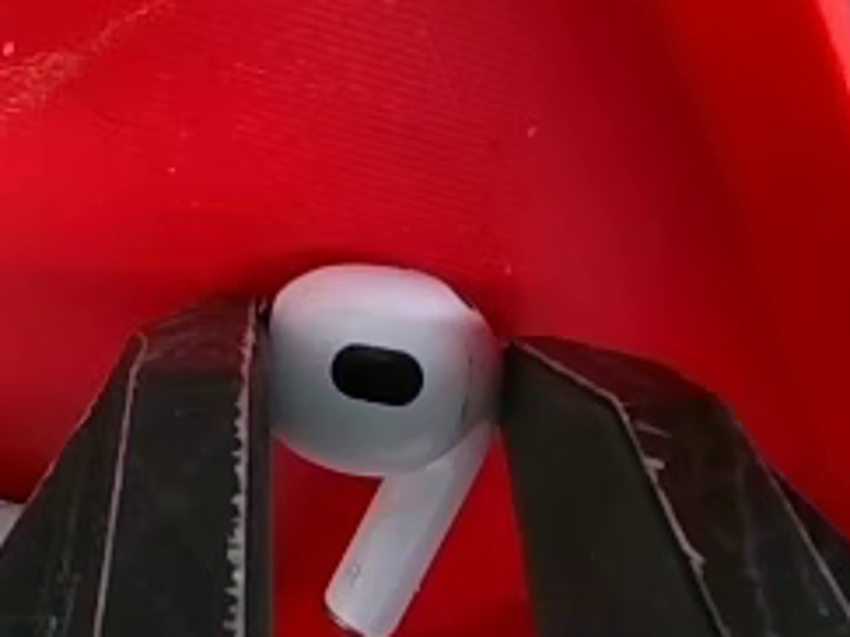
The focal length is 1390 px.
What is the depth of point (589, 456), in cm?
8.2
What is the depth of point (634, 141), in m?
0.102
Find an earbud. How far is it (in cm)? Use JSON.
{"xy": [379, 358], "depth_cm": 9.7}
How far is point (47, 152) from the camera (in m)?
0.099
